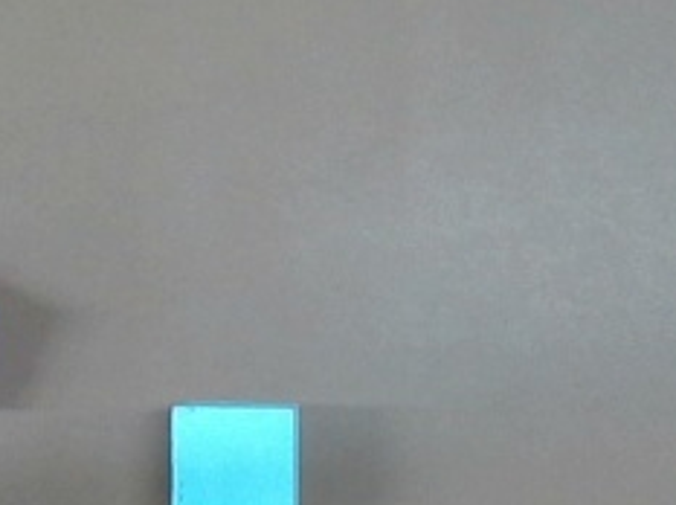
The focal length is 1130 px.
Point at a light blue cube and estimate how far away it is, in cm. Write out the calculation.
Location: (236, 448)
Opposite edges: (172, 467), (297, 467)
Apparent size = 297 - 172 = 125 px
Actual size ≈ 6.0 cm
Depth = focal length · actual size / apparent size = 1130 · 6.0 / 125 = 54.2 cm
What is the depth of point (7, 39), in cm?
59.1
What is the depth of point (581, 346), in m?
0.594
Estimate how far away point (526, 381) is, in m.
0.595
